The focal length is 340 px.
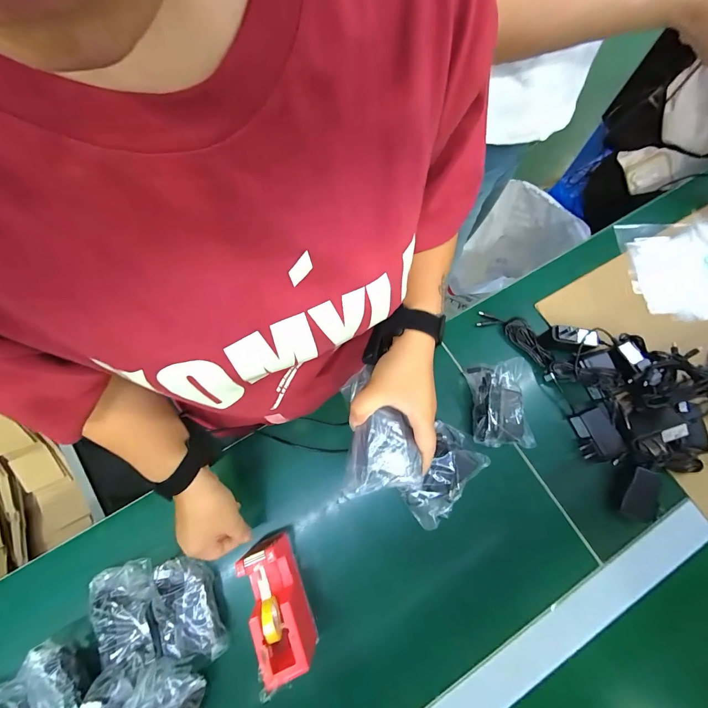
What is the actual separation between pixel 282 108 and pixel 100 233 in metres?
0.100

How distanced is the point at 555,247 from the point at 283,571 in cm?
93.4

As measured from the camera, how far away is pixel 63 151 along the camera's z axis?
5.13 inches

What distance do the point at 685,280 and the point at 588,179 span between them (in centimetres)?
52.4

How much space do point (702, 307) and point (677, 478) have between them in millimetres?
314

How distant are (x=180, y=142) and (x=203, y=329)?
93 mm

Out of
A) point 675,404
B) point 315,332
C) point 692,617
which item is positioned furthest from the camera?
point 692,617

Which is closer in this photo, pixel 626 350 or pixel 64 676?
pixel 64 676

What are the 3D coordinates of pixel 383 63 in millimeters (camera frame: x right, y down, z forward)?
(15, -147, 170)

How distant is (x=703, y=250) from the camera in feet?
1.965

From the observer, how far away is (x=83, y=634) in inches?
17.37

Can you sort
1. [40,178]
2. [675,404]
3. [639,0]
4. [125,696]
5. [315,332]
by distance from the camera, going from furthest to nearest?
[675,404], [125,696], [639,0], [315,332], [40,178]

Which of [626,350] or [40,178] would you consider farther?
[626,350]

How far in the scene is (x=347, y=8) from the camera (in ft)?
0.486

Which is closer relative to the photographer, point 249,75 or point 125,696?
point 249,75

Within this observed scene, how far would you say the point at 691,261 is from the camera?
0.609m

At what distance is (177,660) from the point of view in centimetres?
39.8

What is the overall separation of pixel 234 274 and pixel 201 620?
0.441m

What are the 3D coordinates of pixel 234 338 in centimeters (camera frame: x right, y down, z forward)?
(-7.4, -1.0, 20.8)

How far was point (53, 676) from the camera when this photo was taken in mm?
381

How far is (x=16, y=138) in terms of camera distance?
124mm

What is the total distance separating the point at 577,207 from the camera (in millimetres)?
987

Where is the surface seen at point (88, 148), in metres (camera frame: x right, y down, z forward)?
(-0.104, -0.081, 0.132)
